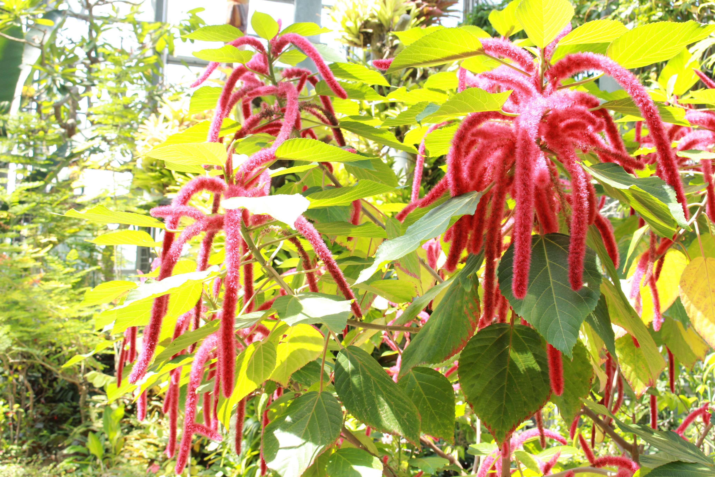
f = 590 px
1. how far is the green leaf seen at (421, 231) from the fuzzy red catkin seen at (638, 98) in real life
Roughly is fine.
The distance is about 10 inches.
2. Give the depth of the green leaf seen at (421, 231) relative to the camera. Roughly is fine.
Roughly 25 inches from the viewpoint.
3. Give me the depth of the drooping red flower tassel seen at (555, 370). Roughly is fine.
Depth: 25 inches.
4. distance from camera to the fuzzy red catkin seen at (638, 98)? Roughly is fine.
24 inches or so.
